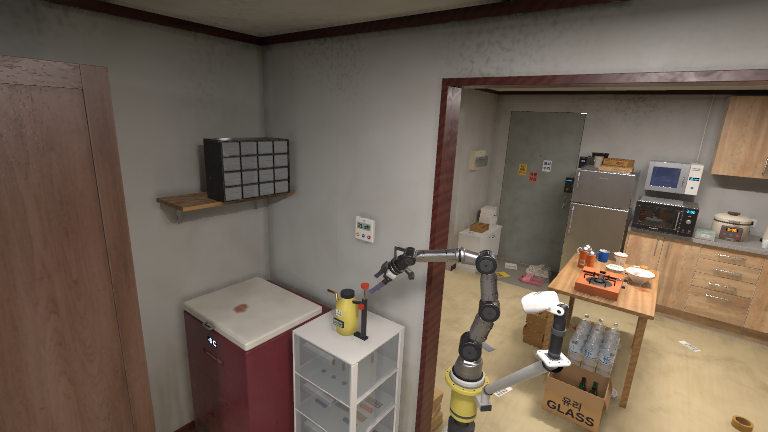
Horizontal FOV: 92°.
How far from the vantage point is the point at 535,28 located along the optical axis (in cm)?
128.9

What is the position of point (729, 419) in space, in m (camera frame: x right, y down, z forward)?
(2.356, 1.388, 2.559)

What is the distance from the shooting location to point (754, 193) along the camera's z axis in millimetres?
3703

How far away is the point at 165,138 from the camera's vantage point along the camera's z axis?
6.076 ft

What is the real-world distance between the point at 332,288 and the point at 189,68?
4.499 feet

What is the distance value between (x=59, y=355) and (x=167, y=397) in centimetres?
110.4

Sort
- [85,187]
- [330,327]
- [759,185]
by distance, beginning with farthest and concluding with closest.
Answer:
[759,185], [330,327], [85,187]

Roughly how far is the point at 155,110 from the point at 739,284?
15.753 feet

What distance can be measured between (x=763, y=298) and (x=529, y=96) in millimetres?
3100

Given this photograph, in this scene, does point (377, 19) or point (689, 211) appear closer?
point (377, 19)

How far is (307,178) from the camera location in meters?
2.131

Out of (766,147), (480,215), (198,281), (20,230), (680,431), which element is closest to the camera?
(20,230)

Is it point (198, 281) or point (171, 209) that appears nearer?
point (171, 209)

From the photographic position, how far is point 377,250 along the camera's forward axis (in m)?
1.906

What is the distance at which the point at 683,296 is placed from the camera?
3722mm

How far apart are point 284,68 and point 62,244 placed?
54.19 inches

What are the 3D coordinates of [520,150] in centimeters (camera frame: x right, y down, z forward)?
(181.6, -87.2, 499.3)

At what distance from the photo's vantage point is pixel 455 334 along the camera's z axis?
343.1 cm

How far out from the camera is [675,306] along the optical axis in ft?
12.389

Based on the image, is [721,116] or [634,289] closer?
[634,289]

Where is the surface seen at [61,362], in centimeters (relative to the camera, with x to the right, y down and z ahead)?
(-103.0, 46.8, 119.9)

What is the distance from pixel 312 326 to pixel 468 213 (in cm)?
352.6

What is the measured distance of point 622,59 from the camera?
115.7 centimetres
